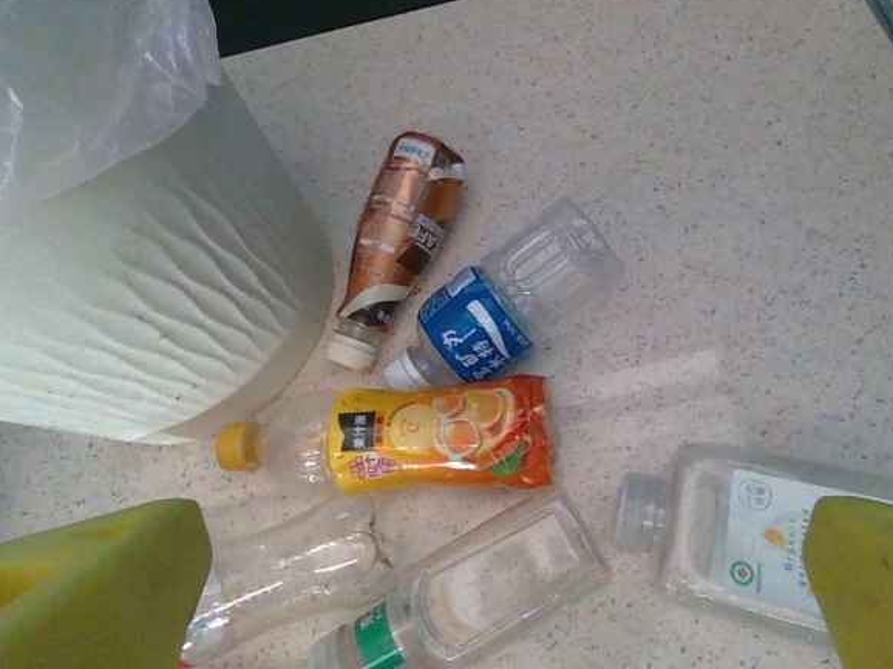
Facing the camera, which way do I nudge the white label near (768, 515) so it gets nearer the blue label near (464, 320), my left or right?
Right.
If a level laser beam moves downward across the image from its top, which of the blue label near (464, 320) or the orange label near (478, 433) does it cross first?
The blue label.
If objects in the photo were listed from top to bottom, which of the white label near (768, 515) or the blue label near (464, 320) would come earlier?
The blue label.
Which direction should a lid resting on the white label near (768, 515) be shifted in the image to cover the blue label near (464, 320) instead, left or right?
Left.
